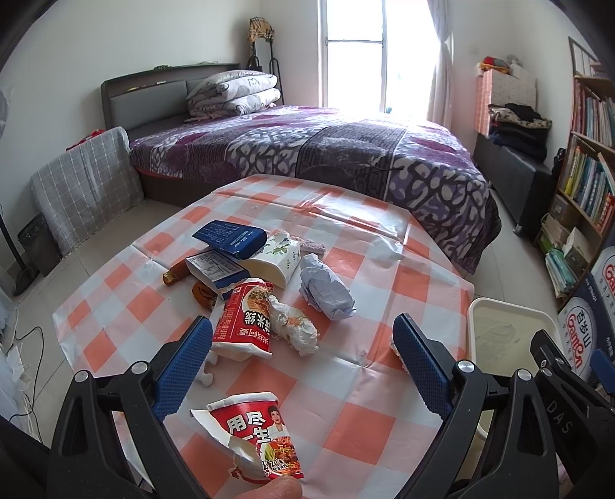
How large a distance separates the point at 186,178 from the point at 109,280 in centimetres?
68.9

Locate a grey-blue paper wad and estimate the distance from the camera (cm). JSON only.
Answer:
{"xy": [327, 288], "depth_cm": 26.9}

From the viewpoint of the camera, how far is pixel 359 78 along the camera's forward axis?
2.029 m

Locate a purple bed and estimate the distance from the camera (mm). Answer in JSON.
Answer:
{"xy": [327, 154], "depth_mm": 603}

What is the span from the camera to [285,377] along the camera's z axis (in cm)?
22.7

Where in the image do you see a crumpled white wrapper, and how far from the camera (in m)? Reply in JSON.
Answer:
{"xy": [294, 326], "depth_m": 0.245}

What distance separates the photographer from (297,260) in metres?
0.353

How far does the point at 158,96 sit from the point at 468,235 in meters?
2.102

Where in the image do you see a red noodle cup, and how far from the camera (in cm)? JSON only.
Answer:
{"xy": [246, 319], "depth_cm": 23.6}

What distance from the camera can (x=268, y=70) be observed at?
219.3cm

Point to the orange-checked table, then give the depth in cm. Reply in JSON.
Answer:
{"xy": [358, 418], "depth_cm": 18.7}

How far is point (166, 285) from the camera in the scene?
12.90 inches

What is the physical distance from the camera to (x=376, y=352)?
246mm

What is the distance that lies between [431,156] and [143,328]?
0.771 meters

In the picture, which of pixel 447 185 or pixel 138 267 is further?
pixel 447 185

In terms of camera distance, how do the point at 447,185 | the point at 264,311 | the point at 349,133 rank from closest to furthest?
the point at 264,311, the point at 447,185, the point at 349,133

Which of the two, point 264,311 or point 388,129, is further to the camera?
point 388,129

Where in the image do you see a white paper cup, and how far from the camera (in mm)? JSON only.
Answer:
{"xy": [279, 257], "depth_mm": 318}

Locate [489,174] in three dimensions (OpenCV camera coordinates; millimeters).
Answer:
(1462, -629, 1345)

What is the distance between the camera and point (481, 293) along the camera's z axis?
62.3 cm

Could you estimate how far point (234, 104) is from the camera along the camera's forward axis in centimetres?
143.8

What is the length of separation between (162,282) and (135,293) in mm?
53

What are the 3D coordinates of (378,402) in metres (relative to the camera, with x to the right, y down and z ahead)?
(0.077, 0.152, 0.199)
